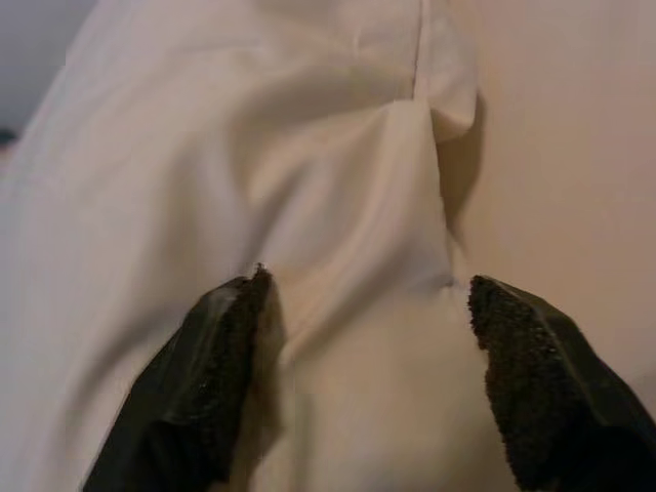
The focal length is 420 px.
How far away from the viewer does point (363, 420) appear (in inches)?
3.59

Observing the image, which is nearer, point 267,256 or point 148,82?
point 267,256

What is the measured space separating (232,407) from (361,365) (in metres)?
0.032

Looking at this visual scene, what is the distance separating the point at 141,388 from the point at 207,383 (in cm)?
1.1

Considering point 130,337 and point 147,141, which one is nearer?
point 130,337

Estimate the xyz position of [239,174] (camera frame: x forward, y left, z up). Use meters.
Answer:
(0.116, 0.025, 0.018)

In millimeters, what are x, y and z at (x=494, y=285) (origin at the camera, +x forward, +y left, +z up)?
(103, -42, -12)

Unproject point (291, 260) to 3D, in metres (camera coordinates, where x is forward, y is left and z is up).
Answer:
(0.112, 0.010, -0.006)

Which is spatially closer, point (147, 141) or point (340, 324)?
point (340, 324)

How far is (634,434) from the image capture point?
0.063 metres

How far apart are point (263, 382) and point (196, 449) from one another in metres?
0.028

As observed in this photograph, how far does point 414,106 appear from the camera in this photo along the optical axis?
5.46 inches

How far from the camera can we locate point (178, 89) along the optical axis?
0.140 meters

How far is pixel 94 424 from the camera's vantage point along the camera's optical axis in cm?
9.4

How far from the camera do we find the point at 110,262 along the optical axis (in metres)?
0.112

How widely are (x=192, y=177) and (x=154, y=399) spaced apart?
0.065 m

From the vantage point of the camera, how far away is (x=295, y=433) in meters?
0.091

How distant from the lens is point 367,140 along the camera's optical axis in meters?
0.127

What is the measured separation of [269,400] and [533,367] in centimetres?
5.7

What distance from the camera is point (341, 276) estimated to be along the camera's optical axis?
108mm

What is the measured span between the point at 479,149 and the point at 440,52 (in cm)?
6.0
